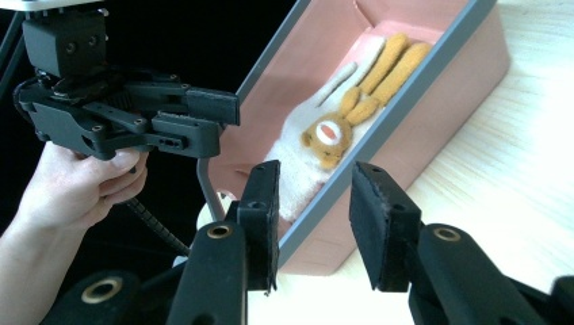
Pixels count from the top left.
Determine whether the surface at (343, 87) is located at a distance greater than 50 cm from the camera. Return JSON.
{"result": false}
How distant is the surface at (99, 37) from the surface at (343, 87)? (Unit: centimetres) Return JSON.
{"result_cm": 20.6}
does the surface at (386, 253) sit further than 20 cm away from the lens
Return JSON.
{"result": false}
Which one is closer up, the surface at (395, 222) or the surface at (551, 98)? Return JSON.
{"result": "surface at (395, 222)"}
Is the surface at (56, 150) less than 50 cm from the camera? Return JSON.
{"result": true}
